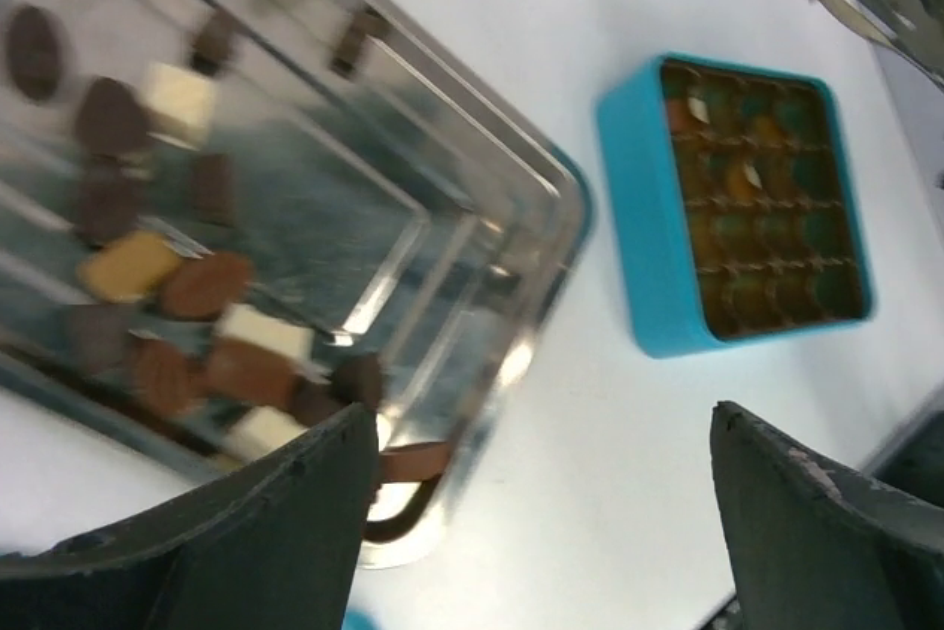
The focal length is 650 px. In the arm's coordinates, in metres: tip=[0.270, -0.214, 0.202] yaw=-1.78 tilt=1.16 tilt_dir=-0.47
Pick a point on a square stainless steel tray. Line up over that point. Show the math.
Square stainless steel tray: pixel (410, 235)
Spot straight below the gripper: (345, 440)
Gap right in the image: about 0.028 m
Gap up in the image: about 0.108 m
Image right, in the arm's axes = (cos(yaw), sin(yaw)) = (cos(-1.78), sin(-1.78)) = (-0.208, -0.978)
Image up, in the arm's axes = (-sin(yaw), cos(yaw)) = (0.978, -0.208)
Move = gap right * image right + gap up * image up = 0.028 * (-0.208, -0.978) + 0.108 * (0.978, -0.208) = (0.100, -0.050) m
Target = tip + move = (0.270, -0.214) + (0.100, -0.050) = (0.370, -0.264) m
Distance to move = sqrt(0.100^2 + (-0.050)^2) = 0.112 m
Already lined up (within 0.02 m)? 0.112 >= 0.02, so no
